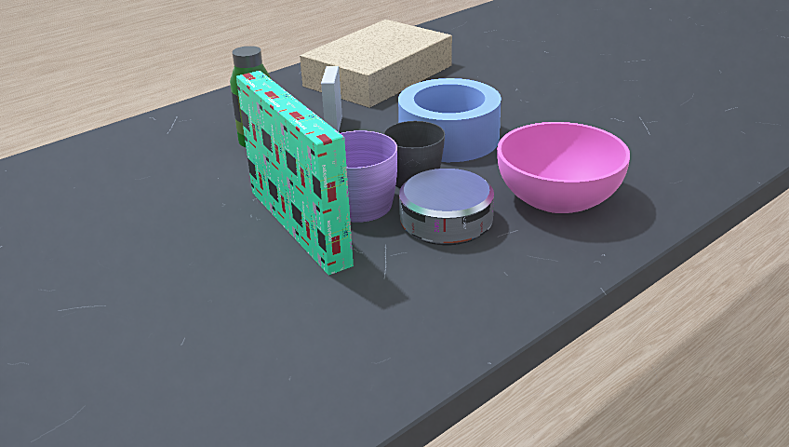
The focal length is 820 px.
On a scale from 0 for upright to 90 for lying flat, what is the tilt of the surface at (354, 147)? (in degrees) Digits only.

3

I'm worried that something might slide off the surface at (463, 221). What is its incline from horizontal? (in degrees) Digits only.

89

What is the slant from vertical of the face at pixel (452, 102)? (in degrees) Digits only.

0

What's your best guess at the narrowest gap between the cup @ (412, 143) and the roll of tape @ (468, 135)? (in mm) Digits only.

13

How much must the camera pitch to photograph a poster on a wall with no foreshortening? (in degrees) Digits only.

32

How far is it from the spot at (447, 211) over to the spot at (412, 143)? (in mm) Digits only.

149

